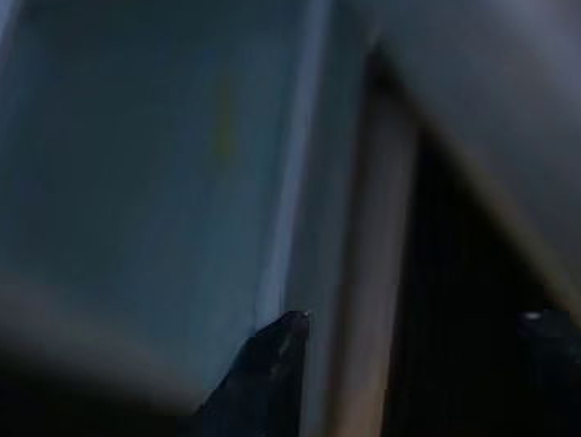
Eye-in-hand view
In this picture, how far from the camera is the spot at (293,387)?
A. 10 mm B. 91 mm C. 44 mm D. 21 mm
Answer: B. 91 mm
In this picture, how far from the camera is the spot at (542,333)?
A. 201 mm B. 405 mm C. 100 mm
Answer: C. 100 mm
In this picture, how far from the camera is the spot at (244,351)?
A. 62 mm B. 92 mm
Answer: B. 92 mm
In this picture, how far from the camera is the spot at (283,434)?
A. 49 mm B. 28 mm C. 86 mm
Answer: C. 86 mm
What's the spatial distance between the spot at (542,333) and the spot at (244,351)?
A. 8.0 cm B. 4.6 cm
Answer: B. 4.6 cm
